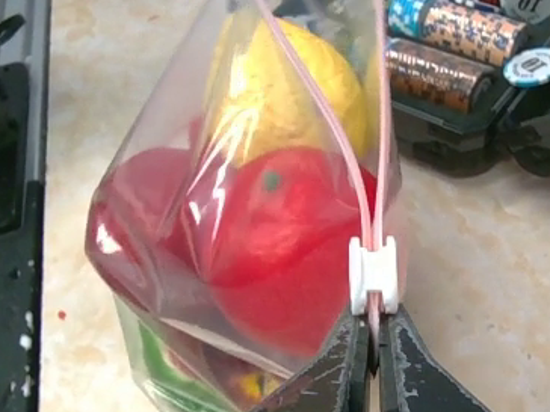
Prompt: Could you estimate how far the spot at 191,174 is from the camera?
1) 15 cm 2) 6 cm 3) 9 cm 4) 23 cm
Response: 4

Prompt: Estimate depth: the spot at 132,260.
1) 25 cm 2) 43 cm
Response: 1

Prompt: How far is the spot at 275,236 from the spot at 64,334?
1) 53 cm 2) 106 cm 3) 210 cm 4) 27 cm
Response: 4

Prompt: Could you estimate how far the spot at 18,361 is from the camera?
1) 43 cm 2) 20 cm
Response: 1

